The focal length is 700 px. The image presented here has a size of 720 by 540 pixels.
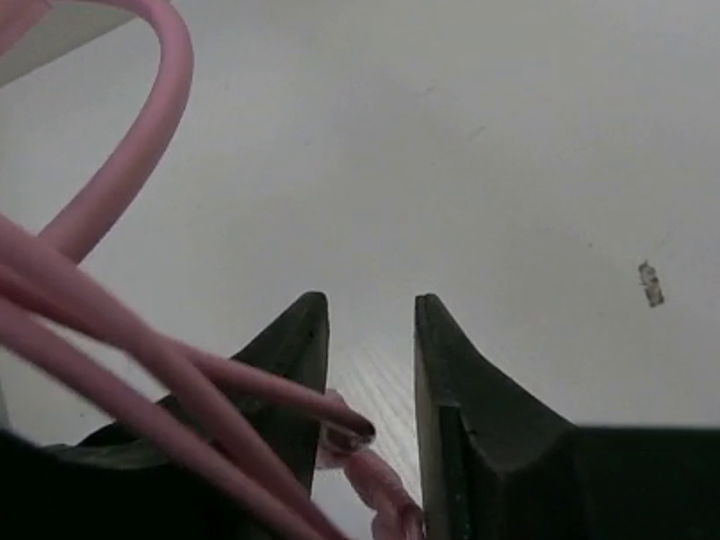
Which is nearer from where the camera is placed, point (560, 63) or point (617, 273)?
point (617, 273)

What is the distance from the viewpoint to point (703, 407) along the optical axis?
371mm

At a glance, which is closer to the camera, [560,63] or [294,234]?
[294,234]

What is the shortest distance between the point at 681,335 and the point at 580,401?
0.072m

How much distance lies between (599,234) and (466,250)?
3.42 inches

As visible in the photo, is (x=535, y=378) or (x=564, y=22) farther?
(x=564, y=22)

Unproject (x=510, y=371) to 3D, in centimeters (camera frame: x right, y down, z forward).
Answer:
(8.8, 5.9, 40.9)

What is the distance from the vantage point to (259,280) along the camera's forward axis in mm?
489

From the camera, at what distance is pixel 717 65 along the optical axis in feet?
1.641

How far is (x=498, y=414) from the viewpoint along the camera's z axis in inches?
3.28

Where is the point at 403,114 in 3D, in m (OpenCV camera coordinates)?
(0.035, -0.123, 0.547)

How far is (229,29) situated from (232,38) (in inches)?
0.60

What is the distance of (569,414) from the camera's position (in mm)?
387

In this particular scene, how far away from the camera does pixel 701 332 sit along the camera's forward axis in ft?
1.292

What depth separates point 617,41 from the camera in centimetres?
53.8

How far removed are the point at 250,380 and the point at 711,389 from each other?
0.352m

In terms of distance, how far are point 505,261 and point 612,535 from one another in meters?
0.429

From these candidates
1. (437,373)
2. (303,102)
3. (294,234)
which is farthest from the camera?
(303,102)

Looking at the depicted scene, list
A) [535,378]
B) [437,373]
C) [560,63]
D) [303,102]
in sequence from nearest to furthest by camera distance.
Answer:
[437,373] → [535,378] → [560,63] → [303,102]

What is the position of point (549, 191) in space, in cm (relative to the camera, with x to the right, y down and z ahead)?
(13.1, -5.4, 47.4)

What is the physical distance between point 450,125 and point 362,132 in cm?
6.9

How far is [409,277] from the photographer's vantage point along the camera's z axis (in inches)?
18.16

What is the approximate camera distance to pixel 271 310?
472 mm
